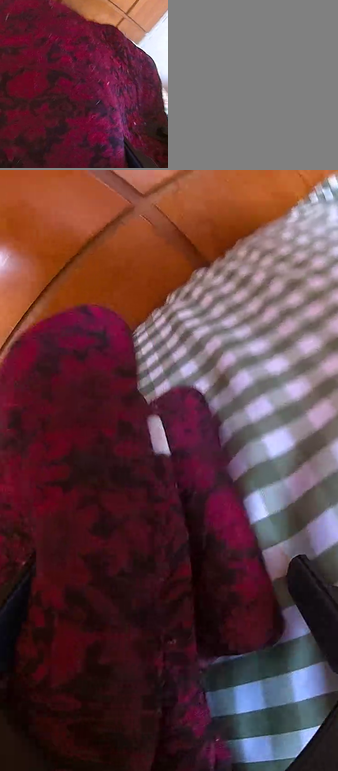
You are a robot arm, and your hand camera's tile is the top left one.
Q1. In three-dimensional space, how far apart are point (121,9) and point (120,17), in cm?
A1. Approx. 5.1cm

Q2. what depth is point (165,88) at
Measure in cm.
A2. Approx. 112.1cm

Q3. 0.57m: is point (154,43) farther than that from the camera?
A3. Yes

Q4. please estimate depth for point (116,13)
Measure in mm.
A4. Approx. 800mm

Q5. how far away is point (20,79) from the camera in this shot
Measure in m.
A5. Approx. 0.107m

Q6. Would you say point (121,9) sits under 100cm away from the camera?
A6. Yes

